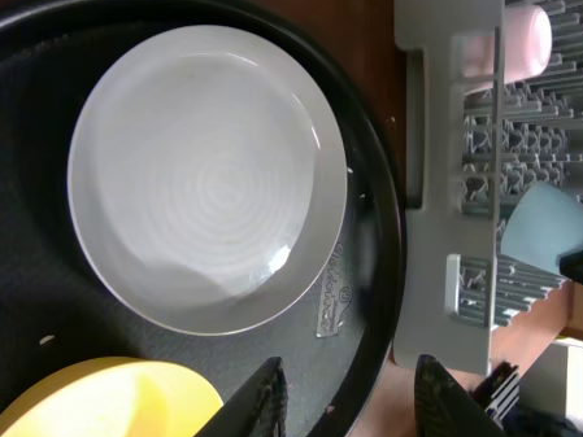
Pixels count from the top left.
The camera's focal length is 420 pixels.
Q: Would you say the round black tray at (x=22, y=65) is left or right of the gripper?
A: Going by the photo, left.
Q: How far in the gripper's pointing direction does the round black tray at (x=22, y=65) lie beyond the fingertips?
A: 13.8 cm from the fingertips.
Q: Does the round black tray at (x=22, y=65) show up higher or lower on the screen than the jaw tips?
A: In the photo, the round black tray at (x=22, y=65) appears higher than the jaw tips.
